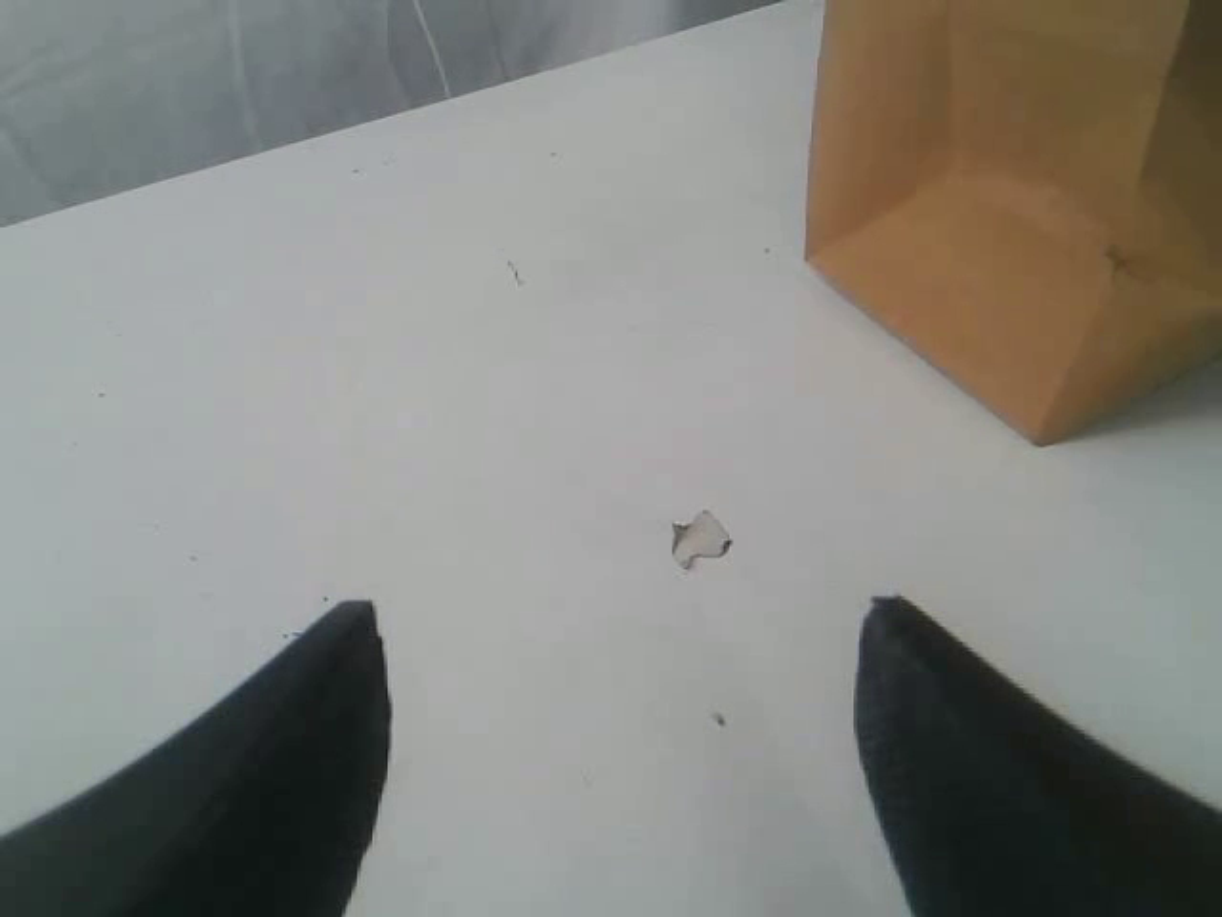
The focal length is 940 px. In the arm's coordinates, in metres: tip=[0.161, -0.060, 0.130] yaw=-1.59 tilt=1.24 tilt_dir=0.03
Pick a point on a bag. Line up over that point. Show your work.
Bag: at (1012, 213)
Where the gripper would land: below the picture
Gap right in the picture ≈ 0.116 m
Gap up in the picture ≈ 0.191 m
Picture right, in the arm's axes = (cos(yaw), sin(yaw)) = (cos(-1.59), sin(-1.59)) = (-0.019, -1.000)
Picture up, in the arm's axes = (-sin(yaw), cos(yaw)) = (1.000, -0.019)
Move = gap right × picture right + gap up × picture up = 0.116 × (-0.019, -1.000) + 0.191 × (1.000, -0.019) = (0.189, -0.120) m
Goal = tip + move = (0.161, -0.060) + (0.189, -0.120) = (0.350, -0.180) m
Length of the move = √(0.189² + (-0.120)²) = 0.224 m
Lined up before the move (within 0.02 m)? 0.224 ≥ 0.02, so no
